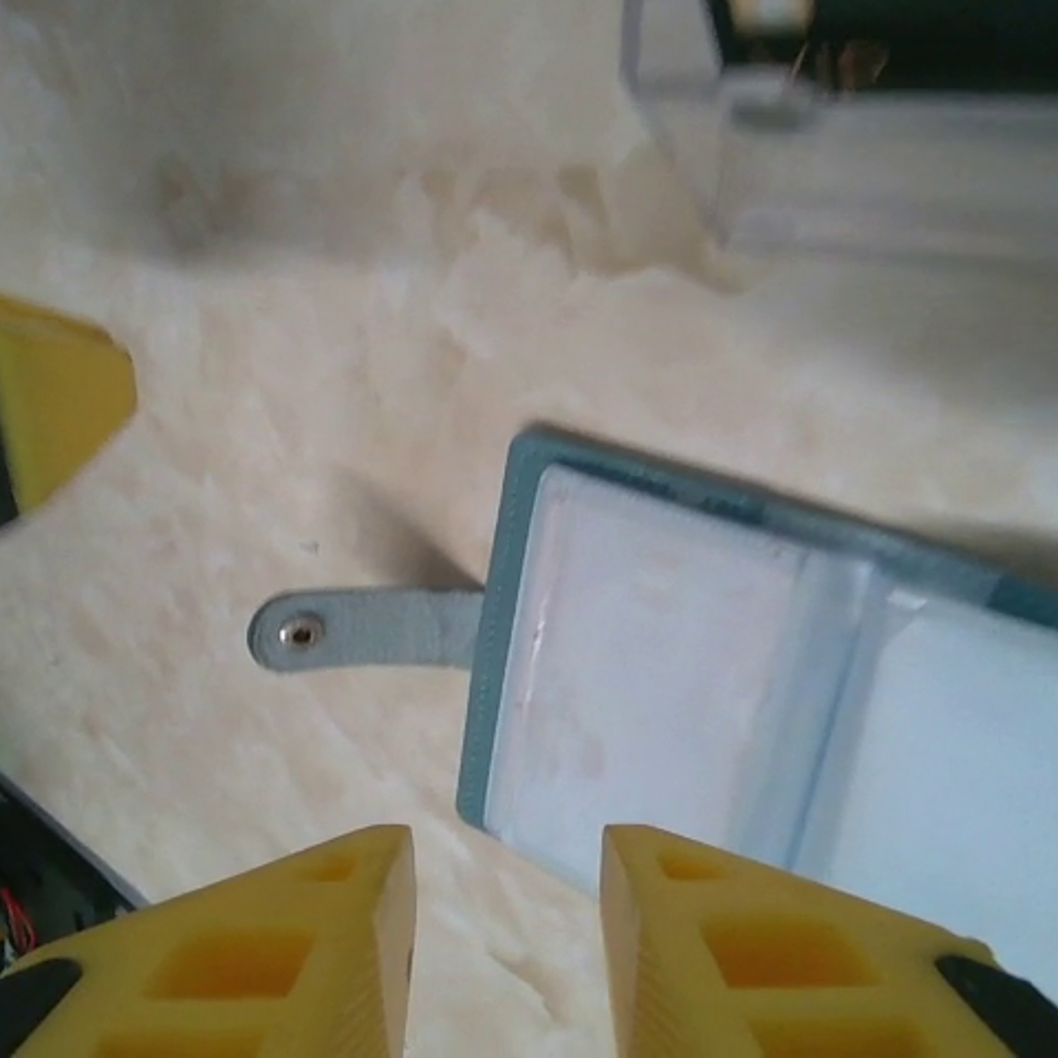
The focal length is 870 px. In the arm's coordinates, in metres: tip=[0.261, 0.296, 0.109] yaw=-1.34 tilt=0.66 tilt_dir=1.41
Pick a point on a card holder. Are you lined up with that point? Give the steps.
Card holder: at (790, 686)
Going straight down, the gripper lands at: (773, 644)
Gap right in the picture ≈ 0.003 m
Gap up in the picture ≈ -0.008 m
Picture right, in the arm's axes = (cos(yaw), sin(yaw)) = (cos(-1.34), sin(-1.34)) = (0.229, -0.973)
Picture up, in the arm's axes = (-sin(yaw), cos(yaw)) = (0.973, 0.229)
Move = gap right · picture right + gap up · picture up = 0.003 · (0.229, -0.973) + (-0.008) · (0.973, 0.229) = (-0.007, -0.005) m
Goal = tip + move = (0.261, 0.296) + (-0.007, -0.005) = (0.254, 0.291) m
Distance to move = √((-0.007)² + (-0.005)²) = 0.009 m
Lined up (within 0.02 m)? 0.009 < 0.02, so yes
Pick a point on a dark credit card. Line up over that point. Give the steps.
Dark credit card: at (966, 36)
Going straight down, the gripper lands at: (773, 644)
Gap right in the picture ≈ 0.023 m
Gap up in the picture ≈ 0.100 m
Picture right, in the arm's axes = (cos(yaw), sin(yaw)) = (cos(-1.34), sin(-1.34)) = (0.229, -0.973)
Picture up, in the arm's axes = (-sin(yaw), cos(yaw)) = (0.973, 0.229)
Move = gap right · picture right + gap up · picture up = 0.023 · (0.229, -0.973) + 0.100 · (0.973, 0.229) = (0.103, 0.001) m
Goal = tip + move = (0.261, 0.296) + (0.103, 0.001) = (0.364, 0.297) m
Distance to move = √(0.103² + 0.001²) = 0.103 m
Lined up before the move (within 0.02 m)? 0.103 ≥ 0.02, so no
